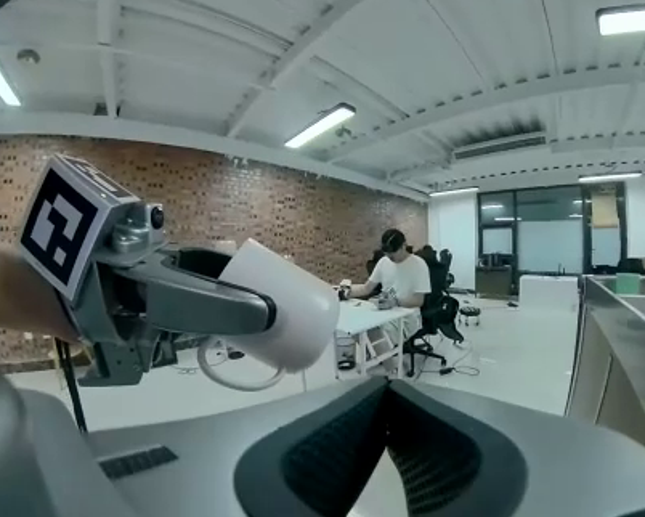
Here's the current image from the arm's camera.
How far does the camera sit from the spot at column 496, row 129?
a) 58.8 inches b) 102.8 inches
b
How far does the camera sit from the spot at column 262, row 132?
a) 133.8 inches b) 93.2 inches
a
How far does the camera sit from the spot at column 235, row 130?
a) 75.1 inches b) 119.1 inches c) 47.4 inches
b
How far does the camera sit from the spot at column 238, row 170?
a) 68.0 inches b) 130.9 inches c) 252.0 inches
b
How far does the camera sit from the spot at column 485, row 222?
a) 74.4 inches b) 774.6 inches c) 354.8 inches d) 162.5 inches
d
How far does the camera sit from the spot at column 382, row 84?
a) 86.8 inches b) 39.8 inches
a
